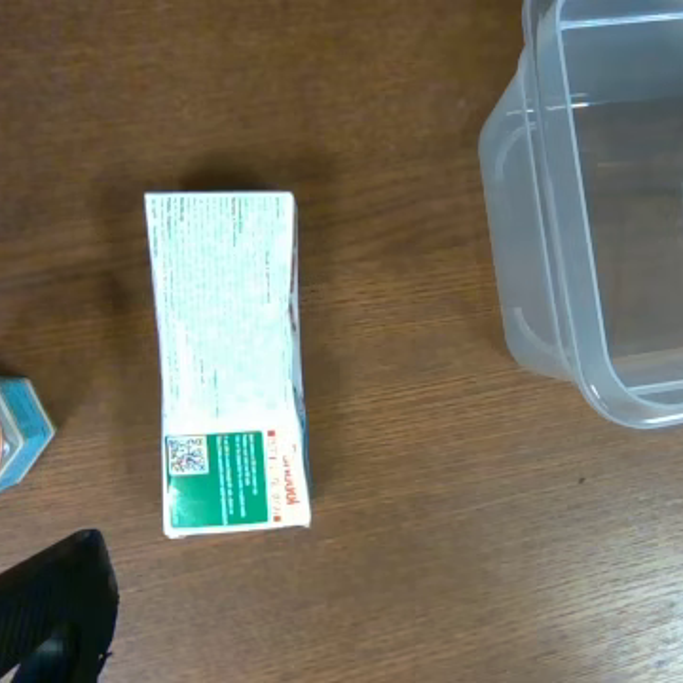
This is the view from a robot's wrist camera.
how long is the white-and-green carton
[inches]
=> 4.6 in
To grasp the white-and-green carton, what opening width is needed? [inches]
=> 1.8 in
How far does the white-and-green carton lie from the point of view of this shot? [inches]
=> 8.4 in
